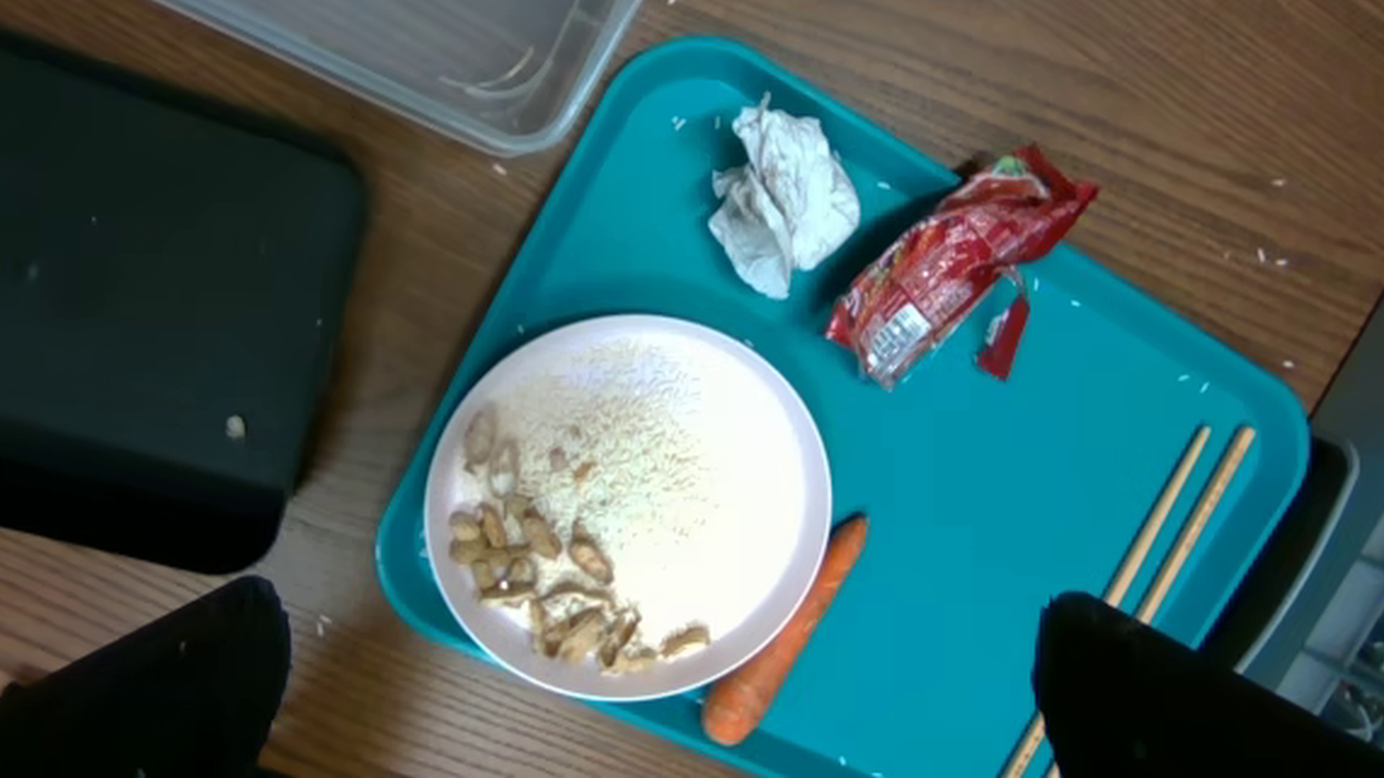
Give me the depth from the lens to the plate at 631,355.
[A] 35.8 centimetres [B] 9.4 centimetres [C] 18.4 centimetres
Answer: [A] 35.8 centimetres
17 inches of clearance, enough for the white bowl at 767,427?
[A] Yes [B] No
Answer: [A] Yes
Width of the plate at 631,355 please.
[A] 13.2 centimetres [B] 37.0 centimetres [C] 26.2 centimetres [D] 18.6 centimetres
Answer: [D] 18.6 centimetres
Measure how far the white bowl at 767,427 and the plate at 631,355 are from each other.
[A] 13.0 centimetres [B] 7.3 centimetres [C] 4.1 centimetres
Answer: [B] 7.3 centimetres
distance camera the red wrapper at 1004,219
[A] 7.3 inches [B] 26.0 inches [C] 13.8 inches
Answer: [C] 13.8 inches
